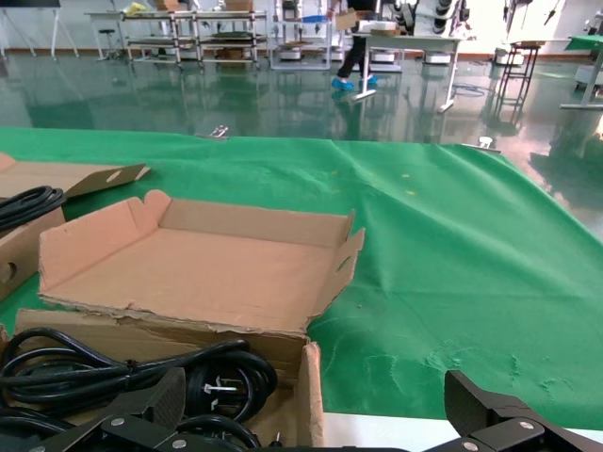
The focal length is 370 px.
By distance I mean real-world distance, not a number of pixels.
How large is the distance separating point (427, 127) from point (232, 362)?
3171 mm

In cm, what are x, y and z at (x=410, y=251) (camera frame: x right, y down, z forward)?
(12.0, 2.7, 41.4)

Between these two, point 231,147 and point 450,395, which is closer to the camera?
point 450,395

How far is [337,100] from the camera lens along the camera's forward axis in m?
3.727

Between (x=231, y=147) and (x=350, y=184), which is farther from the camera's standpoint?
(x=231, y=147)

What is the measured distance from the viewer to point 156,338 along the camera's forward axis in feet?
0.937

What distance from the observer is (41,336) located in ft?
0.924

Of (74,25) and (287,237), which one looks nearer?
(287,237)

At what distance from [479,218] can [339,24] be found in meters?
3.566

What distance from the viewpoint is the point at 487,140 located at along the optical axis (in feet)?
9.104

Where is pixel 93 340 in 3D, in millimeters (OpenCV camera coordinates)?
(-165, 88, 287)

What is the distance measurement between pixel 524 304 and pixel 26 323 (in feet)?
1.418

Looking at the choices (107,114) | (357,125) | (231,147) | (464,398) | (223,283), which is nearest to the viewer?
(464,398)

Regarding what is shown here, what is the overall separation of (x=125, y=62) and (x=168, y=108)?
2467mm

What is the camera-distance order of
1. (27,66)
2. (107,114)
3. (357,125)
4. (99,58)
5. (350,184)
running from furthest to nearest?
(99,58)
(27,66)
(107,114)
(357,125)
(350,184)

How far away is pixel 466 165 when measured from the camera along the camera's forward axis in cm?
59.8

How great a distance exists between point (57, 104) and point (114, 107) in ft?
2.089

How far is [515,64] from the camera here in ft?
15.086

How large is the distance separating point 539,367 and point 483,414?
22.4 cm

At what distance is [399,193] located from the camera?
527mm

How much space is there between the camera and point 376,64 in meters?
4.724

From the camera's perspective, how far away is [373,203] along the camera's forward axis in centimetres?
50.3

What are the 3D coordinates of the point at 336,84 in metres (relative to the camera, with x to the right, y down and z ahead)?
(0.375, -1.619, 4.143)
